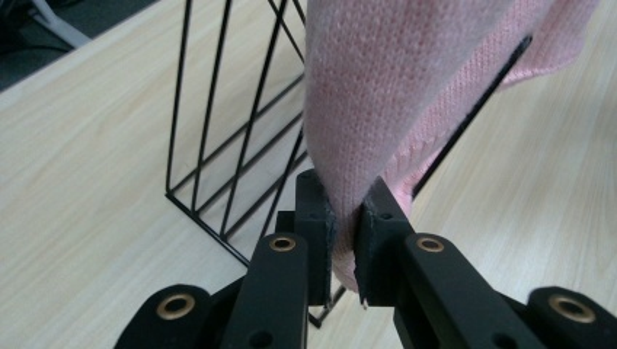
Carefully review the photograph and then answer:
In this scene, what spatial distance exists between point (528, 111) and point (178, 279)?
37.2cm

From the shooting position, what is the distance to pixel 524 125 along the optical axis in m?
0.320

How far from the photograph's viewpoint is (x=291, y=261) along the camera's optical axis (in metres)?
0.066

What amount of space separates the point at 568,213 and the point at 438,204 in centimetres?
11.5

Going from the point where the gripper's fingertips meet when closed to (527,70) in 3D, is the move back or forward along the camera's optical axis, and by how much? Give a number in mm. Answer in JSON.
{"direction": "forward", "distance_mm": 53}

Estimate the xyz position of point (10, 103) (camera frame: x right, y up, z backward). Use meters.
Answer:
(-0.293, 0.070, -0.309)

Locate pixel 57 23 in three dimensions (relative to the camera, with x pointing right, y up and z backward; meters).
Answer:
(-1.094, 0.657, -1.365)

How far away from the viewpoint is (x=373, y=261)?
0.255 feet

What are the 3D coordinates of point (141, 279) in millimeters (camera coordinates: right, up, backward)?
(-124, -78, -233)

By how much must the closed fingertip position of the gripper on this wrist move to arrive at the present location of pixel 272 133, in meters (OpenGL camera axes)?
(-0.044, 0.047, -0.190)

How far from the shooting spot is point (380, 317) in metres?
0.228

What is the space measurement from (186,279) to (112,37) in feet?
0.991

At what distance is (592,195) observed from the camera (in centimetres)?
28.4

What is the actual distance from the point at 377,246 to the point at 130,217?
9.53 inches

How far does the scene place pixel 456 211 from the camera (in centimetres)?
27.1

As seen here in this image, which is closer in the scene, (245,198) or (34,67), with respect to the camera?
(245,198)

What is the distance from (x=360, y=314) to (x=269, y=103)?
0.685ft

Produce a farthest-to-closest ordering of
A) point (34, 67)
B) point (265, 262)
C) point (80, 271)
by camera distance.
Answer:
point (34, 67) → point (80, 271) → point (265, 262)

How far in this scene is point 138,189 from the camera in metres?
0.268

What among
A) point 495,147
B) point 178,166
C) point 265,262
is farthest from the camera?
point 495,147

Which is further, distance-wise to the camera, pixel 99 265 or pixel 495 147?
pixel 495 147

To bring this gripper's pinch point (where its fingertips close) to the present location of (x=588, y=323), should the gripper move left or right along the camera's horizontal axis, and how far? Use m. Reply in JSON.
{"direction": "right", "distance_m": 0.036}

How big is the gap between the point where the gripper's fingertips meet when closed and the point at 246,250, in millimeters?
154

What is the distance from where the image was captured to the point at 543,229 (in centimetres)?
26.7

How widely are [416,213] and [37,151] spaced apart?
34.3 cm

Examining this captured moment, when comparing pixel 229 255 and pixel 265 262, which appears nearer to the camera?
pixel 265 262

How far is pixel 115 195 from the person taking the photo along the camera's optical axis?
265 millimetres
